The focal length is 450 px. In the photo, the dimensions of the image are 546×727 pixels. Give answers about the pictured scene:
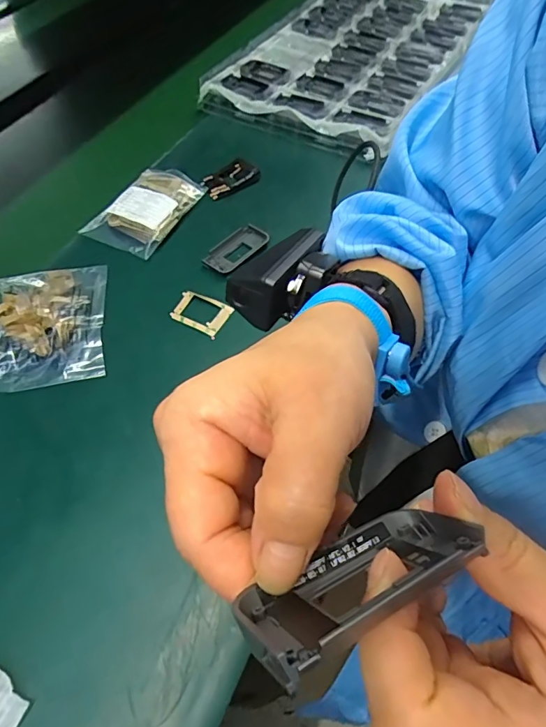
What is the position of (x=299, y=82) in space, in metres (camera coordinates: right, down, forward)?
(0.038, -0.413, 0.658)

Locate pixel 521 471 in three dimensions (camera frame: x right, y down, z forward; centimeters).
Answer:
(12.5, 5.4, 22.4)

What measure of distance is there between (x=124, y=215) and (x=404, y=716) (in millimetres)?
506

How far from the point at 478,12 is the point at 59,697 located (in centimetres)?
106.1

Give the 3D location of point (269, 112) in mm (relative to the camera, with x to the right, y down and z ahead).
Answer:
(-5, -348, 620)

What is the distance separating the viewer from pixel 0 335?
407 millimetres

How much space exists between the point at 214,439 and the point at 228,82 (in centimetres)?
67.5

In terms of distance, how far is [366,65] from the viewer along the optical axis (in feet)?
2.21

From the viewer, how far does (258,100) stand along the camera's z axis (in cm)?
62.6

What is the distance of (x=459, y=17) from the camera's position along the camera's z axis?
0.76 m

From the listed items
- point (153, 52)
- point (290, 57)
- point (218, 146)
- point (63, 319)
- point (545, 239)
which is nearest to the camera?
point (545, 239)

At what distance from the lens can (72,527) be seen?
1.081ft

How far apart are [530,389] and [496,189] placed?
0.373 ft

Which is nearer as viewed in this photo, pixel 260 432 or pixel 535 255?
pixel 260 432

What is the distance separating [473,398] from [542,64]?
166 millimetres

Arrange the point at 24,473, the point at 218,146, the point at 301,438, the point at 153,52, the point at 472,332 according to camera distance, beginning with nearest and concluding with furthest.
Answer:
the point at 301,438 < the point at 472,332 < the point at 24,473 < the point at 218,146 < the point at 153,52

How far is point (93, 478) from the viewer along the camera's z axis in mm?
351

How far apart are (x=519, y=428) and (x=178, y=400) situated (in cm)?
18.2

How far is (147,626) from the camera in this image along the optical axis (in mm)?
295

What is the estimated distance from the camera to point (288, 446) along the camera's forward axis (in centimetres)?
13.3

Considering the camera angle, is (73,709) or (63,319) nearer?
(73,709)

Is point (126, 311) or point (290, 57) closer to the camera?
point (126, 311)

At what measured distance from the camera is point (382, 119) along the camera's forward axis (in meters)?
0.59
